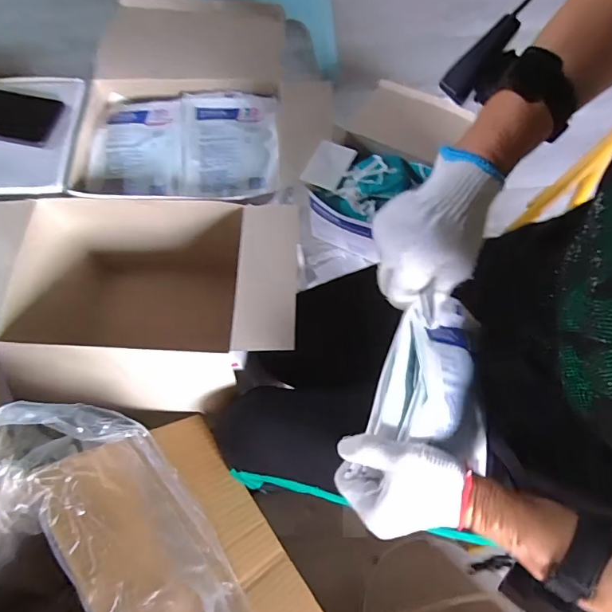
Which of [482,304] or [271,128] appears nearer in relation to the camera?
[482,304]

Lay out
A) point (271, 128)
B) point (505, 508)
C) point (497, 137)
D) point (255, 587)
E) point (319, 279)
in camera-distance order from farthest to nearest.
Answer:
1. point (319, 279)
2. point (271, 128)
3. point (255, 587)
4. point (497, 137)
5. point (505, 508)

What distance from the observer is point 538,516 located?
0.304 m

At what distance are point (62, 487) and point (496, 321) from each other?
1.461 feet

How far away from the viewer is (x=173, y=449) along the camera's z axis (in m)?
0.505

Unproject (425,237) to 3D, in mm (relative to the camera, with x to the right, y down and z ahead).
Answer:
(98, -54, 361)

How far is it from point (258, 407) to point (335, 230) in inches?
27.94

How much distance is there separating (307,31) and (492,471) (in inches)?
52.96

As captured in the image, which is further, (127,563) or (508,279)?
(508,279)

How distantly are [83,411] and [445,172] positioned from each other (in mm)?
404

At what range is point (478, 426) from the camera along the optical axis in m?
0.409

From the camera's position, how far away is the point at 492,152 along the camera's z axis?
36.7 centimetres

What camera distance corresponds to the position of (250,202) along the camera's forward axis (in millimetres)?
585

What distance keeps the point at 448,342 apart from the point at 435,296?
48 mm

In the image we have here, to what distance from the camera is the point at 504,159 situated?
36.4 centimetres

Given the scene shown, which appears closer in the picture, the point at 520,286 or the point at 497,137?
the point at 497,137

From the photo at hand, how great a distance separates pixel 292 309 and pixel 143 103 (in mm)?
397

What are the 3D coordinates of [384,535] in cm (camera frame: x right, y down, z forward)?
(6.5, 18.9, 34.6)

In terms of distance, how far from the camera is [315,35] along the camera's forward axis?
4.529 feet

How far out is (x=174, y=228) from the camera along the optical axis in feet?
2.060

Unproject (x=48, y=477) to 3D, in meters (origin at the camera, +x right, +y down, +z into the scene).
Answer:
(-0.232, 0.157, 0.409)

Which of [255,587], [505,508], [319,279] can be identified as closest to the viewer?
[505,508]

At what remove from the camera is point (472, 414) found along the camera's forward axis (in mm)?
407
